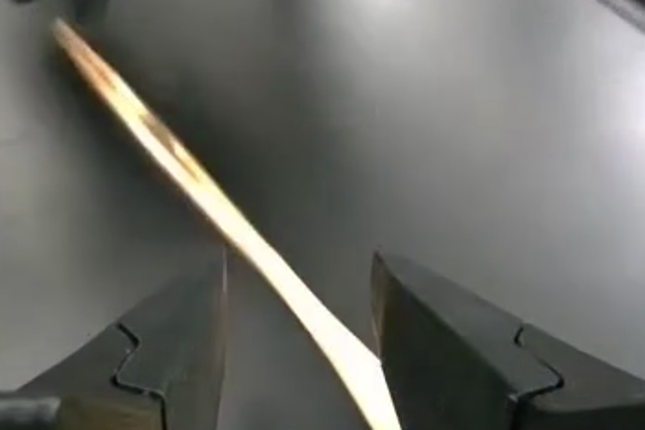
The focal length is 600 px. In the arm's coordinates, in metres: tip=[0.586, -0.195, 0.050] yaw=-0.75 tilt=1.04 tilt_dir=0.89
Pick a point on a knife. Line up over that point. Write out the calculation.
Knife: pixel (183, 167)
Where the gripper would land: (304, 356)
Offset right in the image ≈ -0.032 m
Offset up in the image ≈ 0.058 m
Image right, in the arm's axes = (cos(yaw), sin(yaw)) = (cos(-0.75), sin(-0.75)) = (0.732, -0.682)
Image up, in the arm's axes = (-sin(yaw), cos(yaw)) = (0.682, 0.732)
Move = offset right * image right + offset up * image up = -0.032 * (0.732, -0.682) + 0.058 * (0.682, 0.732) = (0.016, 0.064) m
New position = tip + move = (0.586, -0.195) + (0.016, 0.064) = (0.602, -0.131) m
Length of the move = sqrt(0.016^2 + 0.064^2) = 0.066 m
Lined up before moving (within 0.02 m)? 0.066 >= 0.02, so no
